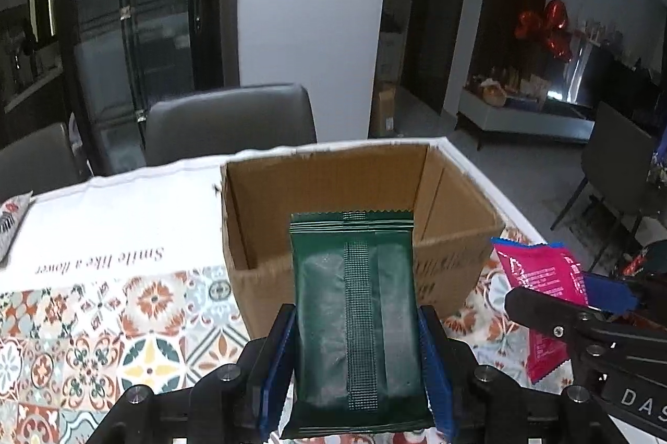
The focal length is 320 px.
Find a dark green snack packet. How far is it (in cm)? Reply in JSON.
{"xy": [359, 354], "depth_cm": 10.4}
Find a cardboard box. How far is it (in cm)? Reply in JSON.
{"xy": [413, 177], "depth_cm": 38.5}
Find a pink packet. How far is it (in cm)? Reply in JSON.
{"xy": [547, 269], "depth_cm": 15.1}
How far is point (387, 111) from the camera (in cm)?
150.7
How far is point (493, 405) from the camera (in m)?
0.063
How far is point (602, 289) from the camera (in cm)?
13.7
